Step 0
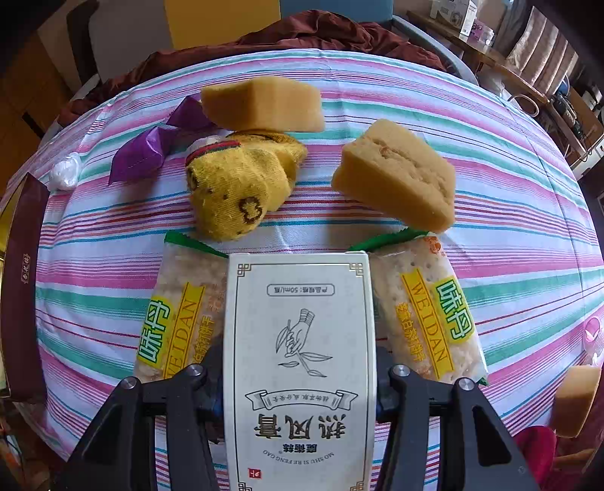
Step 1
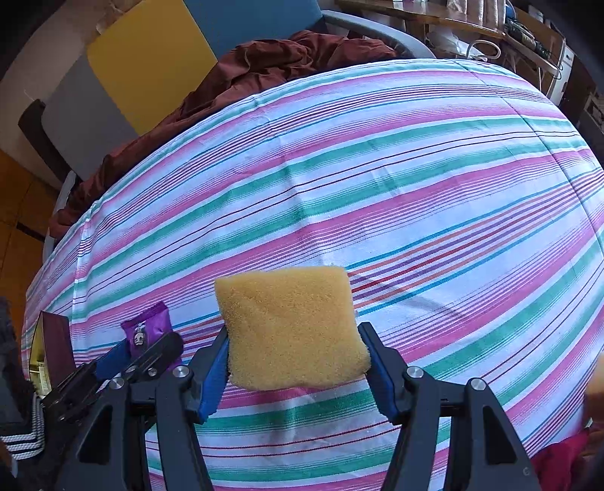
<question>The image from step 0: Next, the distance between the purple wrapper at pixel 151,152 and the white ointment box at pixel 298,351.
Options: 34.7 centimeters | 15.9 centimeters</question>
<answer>15.9 centimeters</answer>
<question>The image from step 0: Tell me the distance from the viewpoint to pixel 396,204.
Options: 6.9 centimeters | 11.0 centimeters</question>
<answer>11.0 centimeters</answer>
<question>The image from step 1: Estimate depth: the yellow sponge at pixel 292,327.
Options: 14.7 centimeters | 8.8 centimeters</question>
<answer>8.8 centimeters</answer>
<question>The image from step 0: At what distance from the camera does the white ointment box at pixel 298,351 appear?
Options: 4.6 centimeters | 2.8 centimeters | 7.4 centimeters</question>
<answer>7.4 centimeters</answer>
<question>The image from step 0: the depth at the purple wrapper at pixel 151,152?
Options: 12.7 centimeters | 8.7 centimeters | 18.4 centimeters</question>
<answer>12.7 centimeters</answer>
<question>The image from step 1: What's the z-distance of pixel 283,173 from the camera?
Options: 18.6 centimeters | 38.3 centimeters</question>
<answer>18.6 centimeters</answer>
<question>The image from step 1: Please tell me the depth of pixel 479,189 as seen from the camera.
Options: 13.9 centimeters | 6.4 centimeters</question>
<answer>13.9 centimeters</answer>
